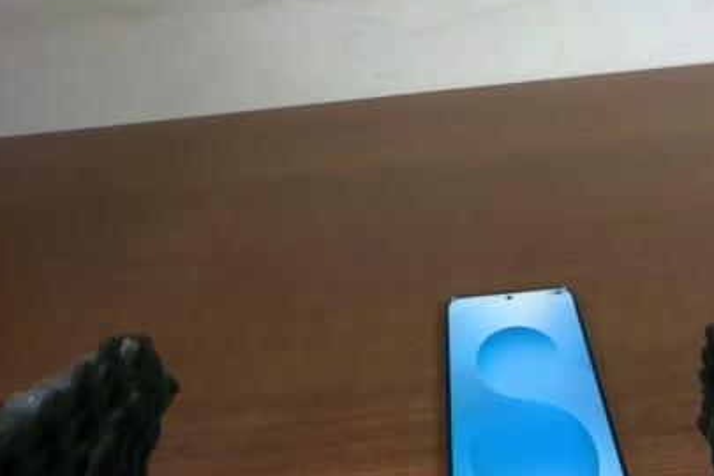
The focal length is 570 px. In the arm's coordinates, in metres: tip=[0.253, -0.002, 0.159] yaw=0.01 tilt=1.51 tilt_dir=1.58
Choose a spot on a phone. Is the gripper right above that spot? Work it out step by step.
Phone: pixel (529, 416)
Where the gripper would land: below the picture
Gap right in the picture: about 0.028 m
Gap up in the picture: about 0.106 m
Picture right, in the arm's axes = (cos(yaw), sin(yaw)) = (cos(0.01), sin(0.01)) = (1.000, 0.010)
Picture up, in the arm's axes = (-sin(yaw), cos(yaw)) = (-0.010, 1.000)
Move = gap right * picture right + gap up * picture up = 0.028 * (1.000, 0.010) + 0.106 * (-0.010, 1.000) = (0.027, 0.106) m
New position = tip + move = (0.253, -0.002) + (0.027, 0.106) = (0.280, 0.104) m
Distance to move = sqrt(0.027^2 + 0.106^2) = 0.109 m
Lined up (within 0.02 m)? 0.109 >= 0.02, so no
